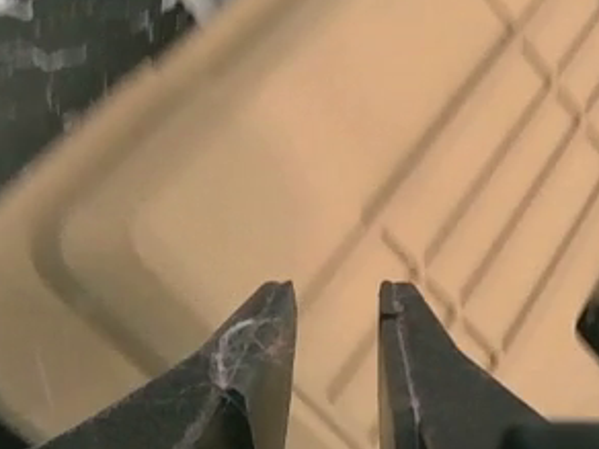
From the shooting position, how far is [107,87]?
43.4cm

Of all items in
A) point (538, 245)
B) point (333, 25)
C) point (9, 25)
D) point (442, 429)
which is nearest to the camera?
point (442, 429)

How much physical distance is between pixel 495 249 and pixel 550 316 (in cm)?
2.8

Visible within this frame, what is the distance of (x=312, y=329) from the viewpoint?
0.728ft

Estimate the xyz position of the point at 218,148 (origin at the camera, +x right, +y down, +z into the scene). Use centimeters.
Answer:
(-1.9, -1.8, 21.6)

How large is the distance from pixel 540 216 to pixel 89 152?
130 millimetres

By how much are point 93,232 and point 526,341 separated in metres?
0.125

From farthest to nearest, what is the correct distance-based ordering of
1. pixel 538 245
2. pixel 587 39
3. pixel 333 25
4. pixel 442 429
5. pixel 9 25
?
pixel 9 25 → pixel 587 39 → pixel 538 245 → pixel 333 25 → pixel 442 429

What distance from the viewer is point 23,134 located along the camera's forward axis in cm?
41.1

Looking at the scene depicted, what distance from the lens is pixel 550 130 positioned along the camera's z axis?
267 millimetres

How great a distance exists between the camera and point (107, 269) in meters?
0.205

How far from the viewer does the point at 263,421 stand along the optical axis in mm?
103

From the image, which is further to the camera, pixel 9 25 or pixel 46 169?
pixel 9 25

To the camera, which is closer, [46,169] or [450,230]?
[46,169]

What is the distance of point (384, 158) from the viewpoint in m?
0.239

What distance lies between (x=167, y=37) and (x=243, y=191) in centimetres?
25.6

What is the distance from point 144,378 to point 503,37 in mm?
143

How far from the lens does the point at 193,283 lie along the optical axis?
210 millimetres

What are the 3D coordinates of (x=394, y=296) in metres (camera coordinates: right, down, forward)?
(0.015, 0.011, 0.137)

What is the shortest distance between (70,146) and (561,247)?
144mm

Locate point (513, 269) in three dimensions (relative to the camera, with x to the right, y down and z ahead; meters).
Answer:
(0.062, 0.013, 0.254)

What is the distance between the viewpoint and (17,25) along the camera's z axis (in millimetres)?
417

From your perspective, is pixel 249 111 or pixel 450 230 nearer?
pixel 249 111
